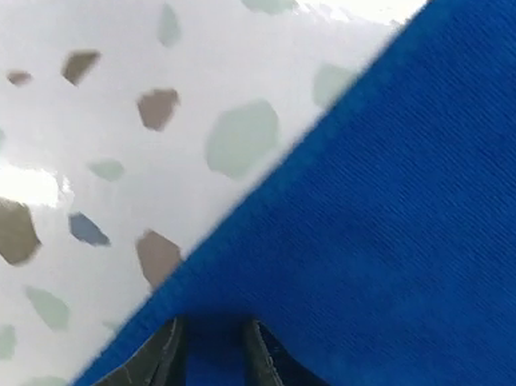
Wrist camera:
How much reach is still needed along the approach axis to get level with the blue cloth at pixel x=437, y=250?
about 1.2 cm
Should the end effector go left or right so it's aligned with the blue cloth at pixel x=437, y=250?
right
